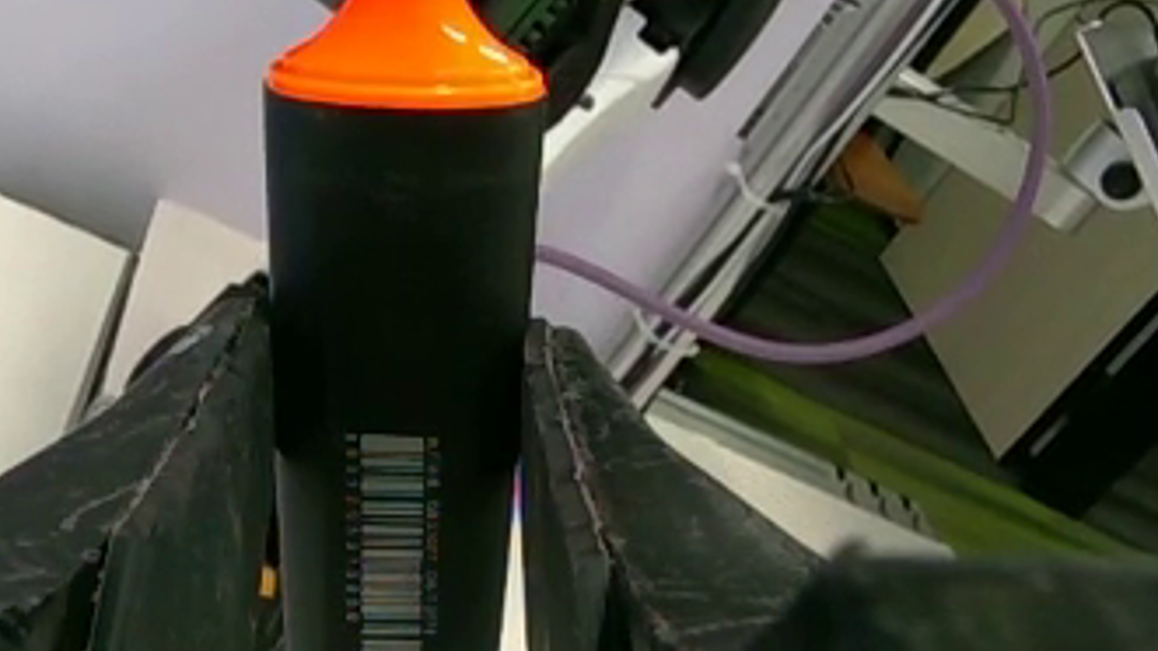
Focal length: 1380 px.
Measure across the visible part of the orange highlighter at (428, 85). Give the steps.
True span ≈ 2.6 cm
Edges: (271, 85), (544, 85)
Span in the image = 544 − 271 = 273 px
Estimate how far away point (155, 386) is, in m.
0.120
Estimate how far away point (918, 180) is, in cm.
355.8
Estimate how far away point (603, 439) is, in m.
0.106
